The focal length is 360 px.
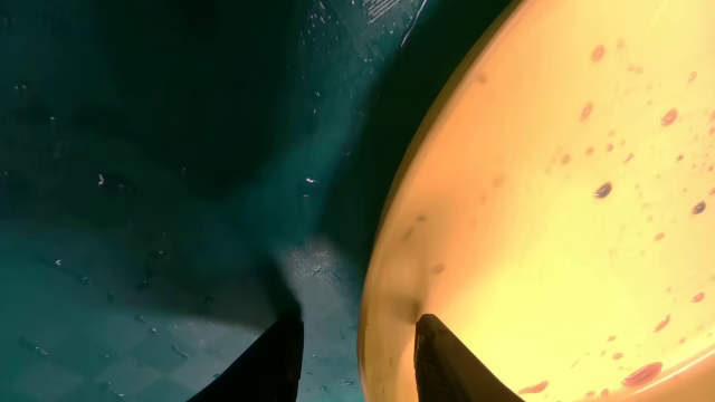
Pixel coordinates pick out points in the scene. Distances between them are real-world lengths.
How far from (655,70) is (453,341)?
0.07 metres

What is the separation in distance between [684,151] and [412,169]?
71mm

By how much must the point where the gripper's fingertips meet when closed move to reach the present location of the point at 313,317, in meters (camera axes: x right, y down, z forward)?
(-0.011, -0.003, 0.000)

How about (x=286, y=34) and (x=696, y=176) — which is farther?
(x=696, y=176)

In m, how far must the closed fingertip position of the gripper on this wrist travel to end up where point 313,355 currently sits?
0.02

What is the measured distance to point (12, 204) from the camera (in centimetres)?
6.7

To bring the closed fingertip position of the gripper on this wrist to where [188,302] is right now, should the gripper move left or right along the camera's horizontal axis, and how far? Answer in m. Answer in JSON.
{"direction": "left", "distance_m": 0.039}

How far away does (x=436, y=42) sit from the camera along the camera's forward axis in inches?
2.68

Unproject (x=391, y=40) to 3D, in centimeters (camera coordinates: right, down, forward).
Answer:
(0.6, -3.0, 6.7)

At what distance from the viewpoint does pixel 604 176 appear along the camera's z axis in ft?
0.29

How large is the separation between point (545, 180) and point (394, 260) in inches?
1.57

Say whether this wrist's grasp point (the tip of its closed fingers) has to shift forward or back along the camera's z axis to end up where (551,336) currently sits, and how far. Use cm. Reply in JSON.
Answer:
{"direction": "forward", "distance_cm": 1.9}

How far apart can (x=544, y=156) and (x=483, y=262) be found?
1.17 inches

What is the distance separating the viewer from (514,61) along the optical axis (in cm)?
7.0

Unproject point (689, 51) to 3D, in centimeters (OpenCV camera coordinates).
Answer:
(7.1, -3.2, 7.7)

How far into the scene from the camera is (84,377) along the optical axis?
0.294 feet

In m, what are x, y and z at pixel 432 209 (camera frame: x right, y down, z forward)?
(0.016, 0.002, 0.082)

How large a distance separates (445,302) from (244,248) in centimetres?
5.3

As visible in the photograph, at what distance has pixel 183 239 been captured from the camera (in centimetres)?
7.7

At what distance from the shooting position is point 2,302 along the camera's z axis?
2.97 inches

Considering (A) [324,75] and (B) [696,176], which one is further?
(B) [696,176]

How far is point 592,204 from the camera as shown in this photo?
0.299 feet

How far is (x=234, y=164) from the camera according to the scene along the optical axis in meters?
0.07

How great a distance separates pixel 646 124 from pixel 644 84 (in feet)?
0.03

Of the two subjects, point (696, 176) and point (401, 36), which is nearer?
point (401, 36)
